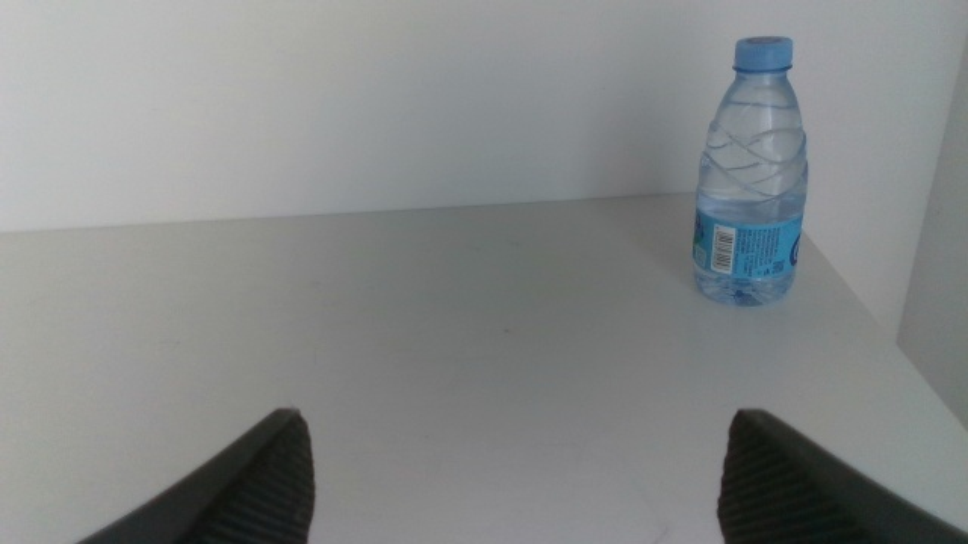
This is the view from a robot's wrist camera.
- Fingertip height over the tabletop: 16 centimetres
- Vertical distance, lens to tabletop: 24 centimetres
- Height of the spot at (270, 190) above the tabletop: 3 centimetres
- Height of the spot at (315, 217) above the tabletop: 0 centimetres
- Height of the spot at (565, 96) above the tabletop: 10 centimetres
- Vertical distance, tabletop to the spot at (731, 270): 3 centimetres
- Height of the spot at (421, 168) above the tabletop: 4 centimetres
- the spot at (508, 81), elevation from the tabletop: 12 centimetres
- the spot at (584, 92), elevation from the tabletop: 10 centimetres
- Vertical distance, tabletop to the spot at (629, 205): 0 centimetres
